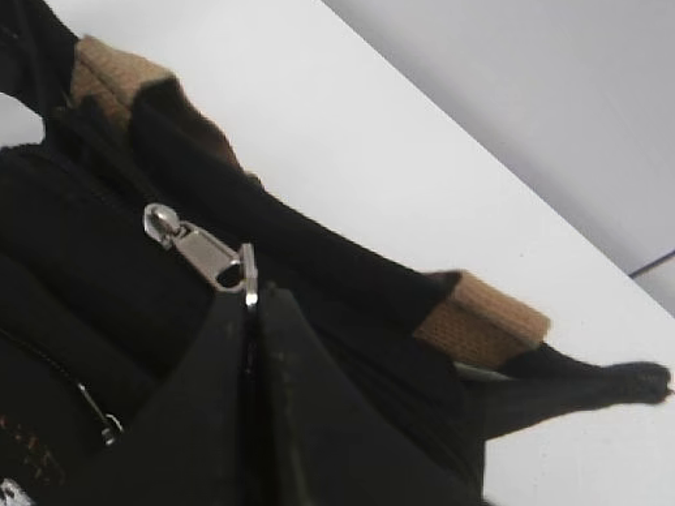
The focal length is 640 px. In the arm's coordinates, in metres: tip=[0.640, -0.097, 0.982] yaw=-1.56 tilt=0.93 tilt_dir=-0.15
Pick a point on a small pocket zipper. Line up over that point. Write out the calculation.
Small pocket zipper: pixel (95, 412)
Spot straight below the gripper: (156, 469)
Gap right in the image ≈ -0.028 m
Gap up in the image ≈ -0.002 m
Image right, in the arm's axes = (cos(yaw), sin(yaw)) = (cos(-1.56), sin(-1.56)) = (0.011, -1.000)
Image up, in the arm's axes = (-sin(yaw), cos(yaw)) = (1.000, 0.011)
Move = gap right * image right + gap up * image up = -0.028 * (0.011, -1.000) + (-0.002) * (1.000, 0.011) = (-0.002, 0.028) m
Target = tip + move = (0.640, -0.097) + (-0.002, 0.028) = (0.638, -0.069) m
Distance to move = sqrt((-0.002)^2 + 0.028^2) = 0.028 m
Already lined up (within 0.02 m)? 0.028 >= 0.02, so no
